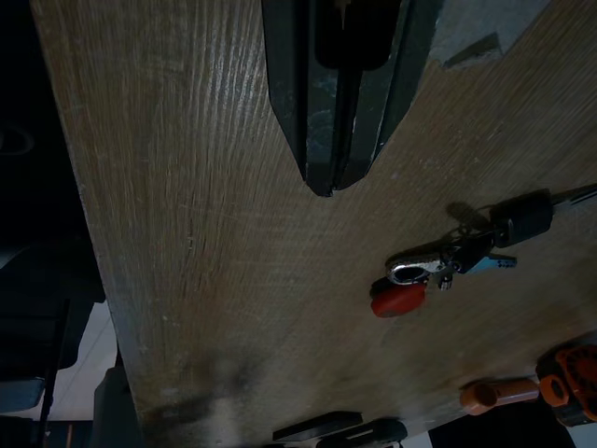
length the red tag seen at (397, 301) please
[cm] 3.9 cm.
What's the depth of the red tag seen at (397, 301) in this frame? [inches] 10.1 in.
